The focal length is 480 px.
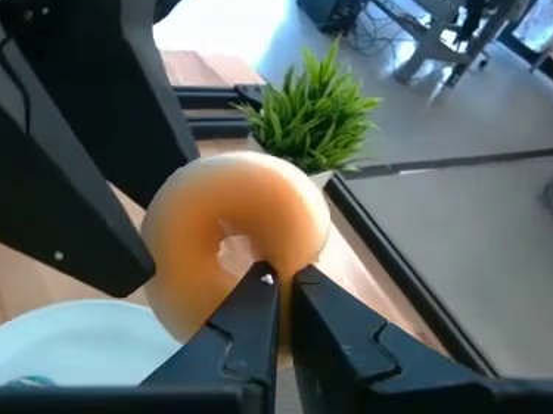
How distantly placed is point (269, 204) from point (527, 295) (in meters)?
2.327

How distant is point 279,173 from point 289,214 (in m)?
0.010

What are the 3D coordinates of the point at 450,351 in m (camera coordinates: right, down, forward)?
(0.160, 0.134, 0.454)

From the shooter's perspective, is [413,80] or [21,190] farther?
[413,80]

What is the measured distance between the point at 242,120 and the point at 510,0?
11.314ft

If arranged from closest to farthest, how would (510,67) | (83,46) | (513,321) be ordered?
(83,46), (513,321), (510,67)

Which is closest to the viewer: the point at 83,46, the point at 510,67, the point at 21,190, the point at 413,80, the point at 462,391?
the point at 462,391

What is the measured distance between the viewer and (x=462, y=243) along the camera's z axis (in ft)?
7.282

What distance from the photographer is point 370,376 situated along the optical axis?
0.062m

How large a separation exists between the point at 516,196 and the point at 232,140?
2.611 meters

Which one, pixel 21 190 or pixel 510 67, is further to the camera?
pixel 510 67

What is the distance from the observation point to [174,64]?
612 millimetres

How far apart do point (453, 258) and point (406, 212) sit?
28.2cm

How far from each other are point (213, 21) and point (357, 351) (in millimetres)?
2982

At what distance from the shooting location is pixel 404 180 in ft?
7.920

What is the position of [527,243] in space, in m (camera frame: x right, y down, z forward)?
(1.236, 0.183, 2.447)

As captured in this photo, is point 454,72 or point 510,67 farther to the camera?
point 510,67

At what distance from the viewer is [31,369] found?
28.0 cm

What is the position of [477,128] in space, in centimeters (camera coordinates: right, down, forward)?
(131.3, -51.5, 323.9)

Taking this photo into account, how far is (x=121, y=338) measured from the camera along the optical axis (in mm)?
314

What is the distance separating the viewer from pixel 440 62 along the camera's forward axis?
3.683 metres

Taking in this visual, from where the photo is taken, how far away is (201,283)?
10.5cm

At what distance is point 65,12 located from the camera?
0.402 ft
